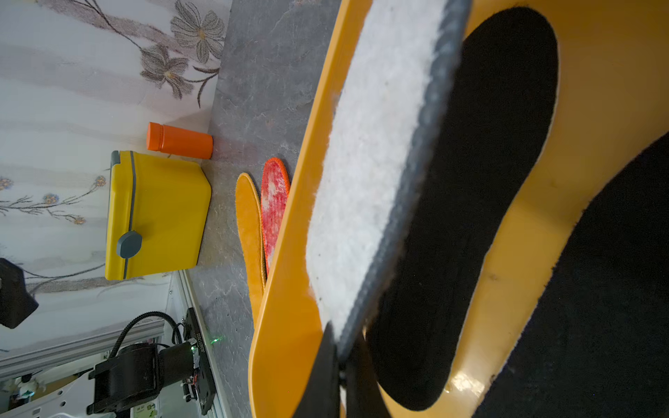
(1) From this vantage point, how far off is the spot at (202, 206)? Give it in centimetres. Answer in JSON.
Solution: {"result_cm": 51.4}
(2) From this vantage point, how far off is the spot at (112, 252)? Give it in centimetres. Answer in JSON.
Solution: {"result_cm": 43.6}
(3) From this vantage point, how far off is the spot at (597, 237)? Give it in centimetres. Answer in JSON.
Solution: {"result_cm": 10.3}
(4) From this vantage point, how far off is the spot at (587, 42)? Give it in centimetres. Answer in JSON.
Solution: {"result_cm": 11.1}
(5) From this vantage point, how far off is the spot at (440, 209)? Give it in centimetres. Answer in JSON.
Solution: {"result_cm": 15.0}
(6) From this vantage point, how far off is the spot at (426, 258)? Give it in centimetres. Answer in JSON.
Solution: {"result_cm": 15.6}
